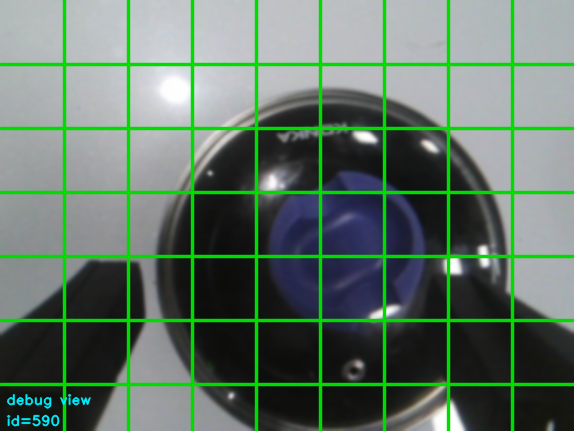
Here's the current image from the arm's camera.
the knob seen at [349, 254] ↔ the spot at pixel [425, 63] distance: 217 mm
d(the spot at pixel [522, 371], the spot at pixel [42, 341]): 82 mm
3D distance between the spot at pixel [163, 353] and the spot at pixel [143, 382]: 22 mm
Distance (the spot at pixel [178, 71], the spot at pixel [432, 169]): 207 mm
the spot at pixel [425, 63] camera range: 334 mm
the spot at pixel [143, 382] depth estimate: 292 mm
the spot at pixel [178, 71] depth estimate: 334 mm
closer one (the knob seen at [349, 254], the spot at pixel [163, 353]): the knob seen at [349, 254]
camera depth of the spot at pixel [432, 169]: 224 mm
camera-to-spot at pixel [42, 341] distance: 77 mm
